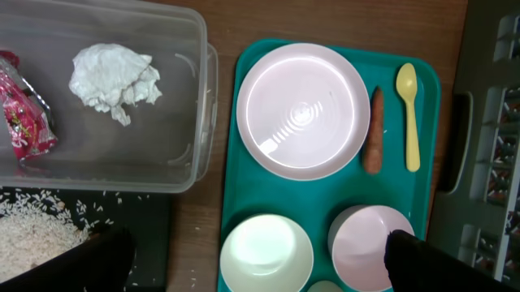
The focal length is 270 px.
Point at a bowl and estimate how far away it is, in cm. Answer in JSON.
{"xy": [266, 252], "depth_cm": 37.5}
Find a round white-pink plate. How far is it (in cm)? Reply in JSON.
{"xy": [304, 102], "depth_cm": 37.2}
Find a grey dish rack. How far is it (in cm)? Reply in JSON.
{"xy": [474, 231], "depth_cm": 34.5}
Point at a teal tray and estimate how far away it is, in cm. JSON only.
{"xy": [311, 202], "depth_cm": 38.7}
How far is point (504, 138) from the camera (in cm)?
33.2
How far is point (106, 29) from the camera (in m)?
0.331
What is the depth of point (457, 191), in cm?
37.8
